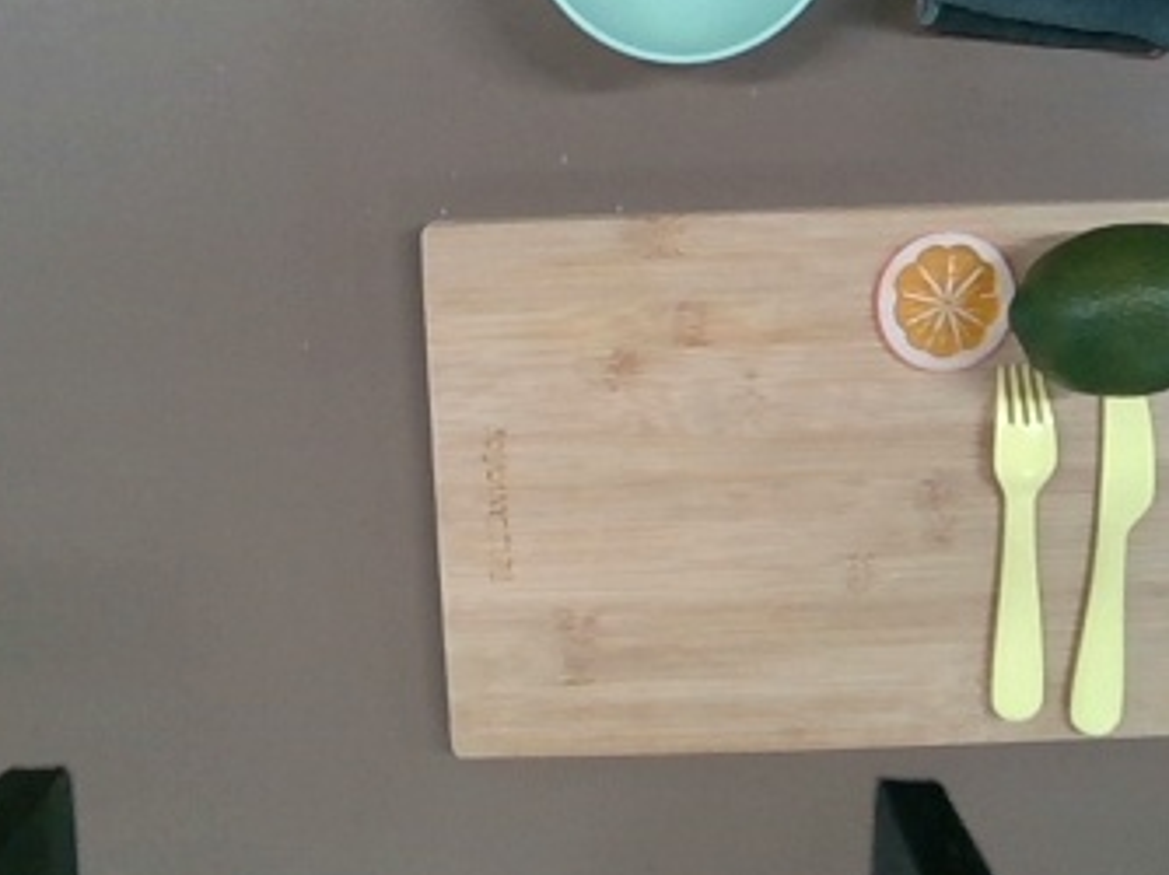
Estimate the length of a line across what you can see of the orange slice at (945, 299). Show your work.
Real size: about 5.6 cm
Edges: (945, 232), (945, 369)
Apparent size = 369 - 232 = 137 px
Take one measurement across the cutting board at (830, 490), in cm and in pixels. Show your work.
Real size: about 23.9 cm
Edges: (822, 210), (839, 748)
Apparent size = sqrt((839 - 822)^2 + (748 - 210)^2) = 538 px
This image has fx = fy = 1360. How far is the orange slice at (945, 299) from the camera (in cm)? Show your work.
Depth = focal length * real size / apparent size = 1360 * 5.6 / 137 = 55.6 cm
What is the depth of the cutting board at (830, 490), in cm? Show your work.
Depth = focal length * real size / apparent size = 1360 * 23.9 / 538 = 60.4 cm
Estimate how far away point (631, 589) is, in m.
0.583
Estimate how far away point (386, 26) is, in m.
0.554
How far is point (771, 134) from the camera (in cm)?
55.9
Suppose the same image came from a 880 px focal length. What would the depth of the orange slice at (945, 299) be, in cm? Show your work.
Depth = focal length * real size / apparent size = 880 * 5.6 / 137 = 36.0 cm
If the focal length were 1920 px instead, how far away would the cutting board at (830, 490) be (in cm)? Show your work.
Depth = focal length * real size / apparent size = 1920 * 23.9 / 538 = 85.3 cm
